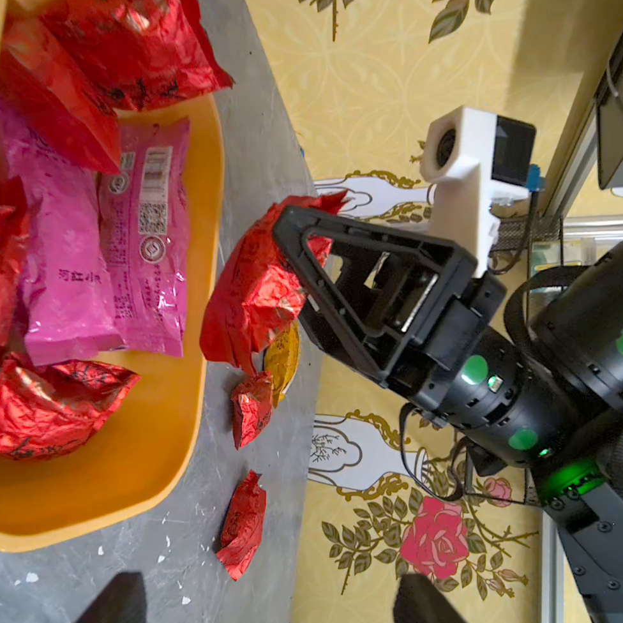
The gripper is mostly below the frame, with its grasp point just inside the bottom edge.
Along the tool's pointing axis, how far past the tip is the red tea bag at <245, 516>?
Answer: ~0.282 m
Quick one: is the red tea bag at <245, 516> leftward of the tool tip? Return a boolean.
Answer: True
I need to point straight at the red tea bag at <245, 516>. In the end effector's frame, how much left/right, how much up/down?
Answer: Left: 0.019 m and down: 0.273 m
